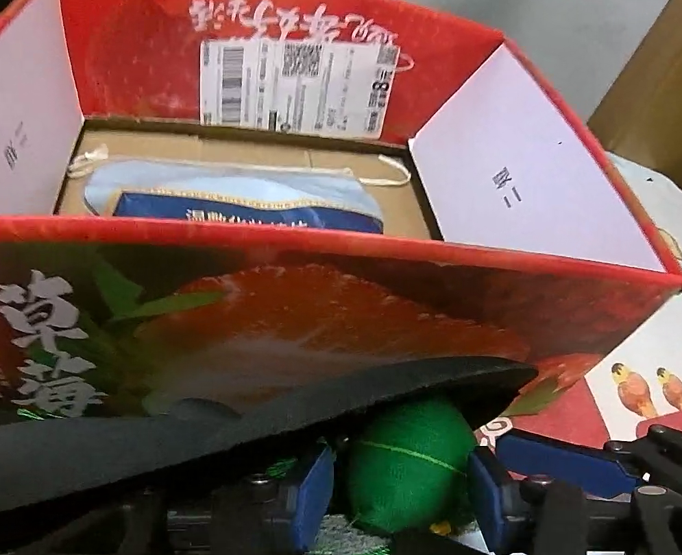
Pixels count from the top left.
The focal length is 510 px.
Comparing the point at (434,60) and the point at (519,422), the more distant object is the point at (434,60).
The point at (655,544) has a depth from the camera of 6.0 cm.
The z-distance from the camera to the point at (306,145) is 36.3 cm.
